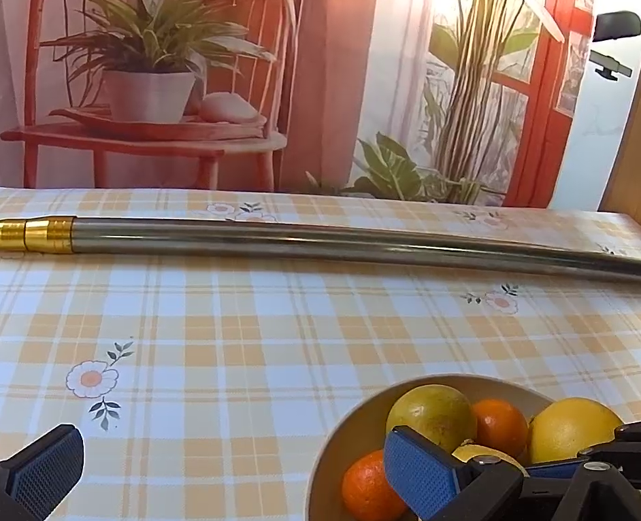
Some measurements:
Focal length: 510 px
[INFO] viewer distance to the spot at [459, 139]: 31.9 inches
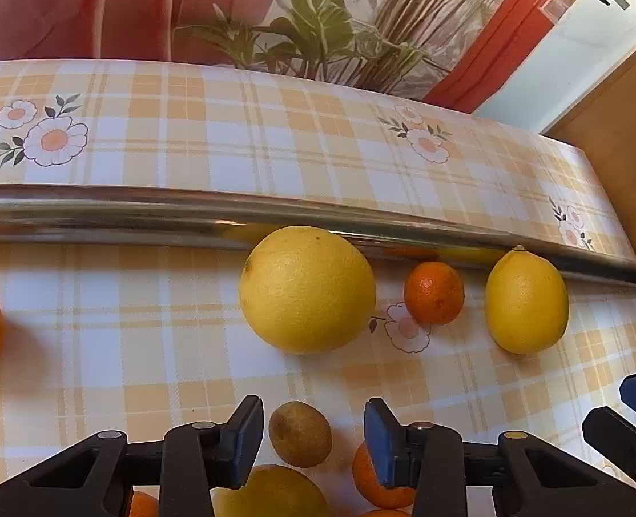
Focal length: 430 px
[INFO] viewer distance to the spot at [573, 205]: 15.5 inches
